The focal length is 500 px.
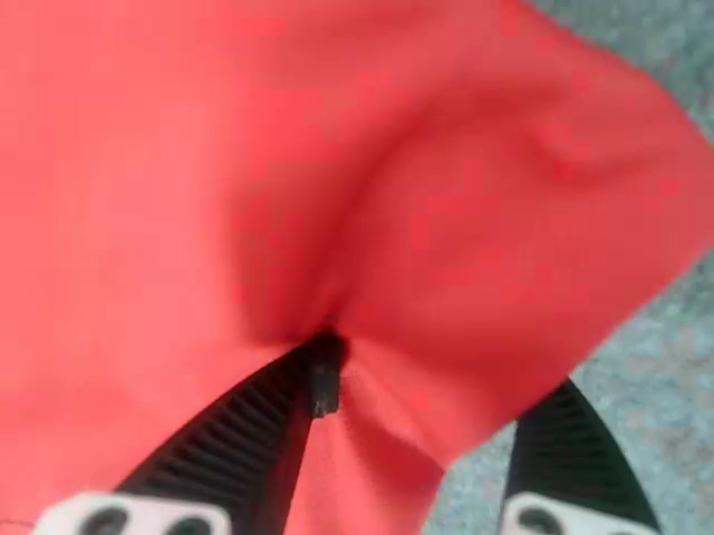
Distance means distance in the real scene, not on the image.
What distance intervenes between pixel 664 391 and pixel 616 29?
0.09 metres

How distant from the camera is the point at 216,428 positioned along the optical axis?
0.10 m

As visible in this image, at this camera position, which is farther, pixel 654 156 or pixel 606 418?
pixel 606 418

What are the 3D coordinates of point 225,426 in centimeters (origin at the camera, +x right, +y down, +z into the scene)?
(-2.7, 3.0, 9.6)

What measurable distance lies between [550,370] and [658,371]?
3.3 centimetres

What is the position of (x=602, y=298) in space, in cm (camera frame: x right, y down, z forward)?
(5.1, 0.7, 11.0)

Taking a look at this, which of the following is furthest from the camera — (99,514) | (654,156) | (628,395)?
(628,395)

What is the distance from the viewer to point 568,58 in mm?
89

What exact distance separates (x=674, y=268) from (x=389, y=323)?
0.06m

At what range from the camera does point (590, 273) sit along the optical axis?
0.355ft

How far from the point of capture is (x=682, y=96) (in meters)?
0.10

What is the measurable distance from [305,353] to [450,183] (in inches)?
2.06

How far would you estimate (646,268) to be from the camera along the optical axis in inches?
4.20

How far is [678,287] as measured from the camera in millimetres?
114

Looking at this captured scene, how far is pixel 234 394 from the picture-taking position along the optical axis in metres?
0.10

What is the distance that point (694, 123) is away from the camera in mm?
97

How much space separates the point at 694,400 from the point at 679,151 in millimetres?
72

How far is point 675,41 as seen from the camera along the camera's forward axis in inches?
3.55

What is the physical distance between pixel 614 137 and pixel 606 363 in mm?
59

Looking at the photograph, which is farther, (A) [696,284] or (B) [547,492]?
(A) [696,284]

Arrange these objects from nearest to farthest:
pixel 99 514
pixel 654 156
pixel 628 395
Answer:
1. pixel 99 514
2. pixel 654 156
3. pixel 628 395

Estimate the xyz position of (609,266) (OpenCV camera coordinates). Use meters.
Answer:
(0.051, 0.000, 0.107)

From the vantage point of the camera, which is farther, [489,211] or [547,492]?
[489,211]
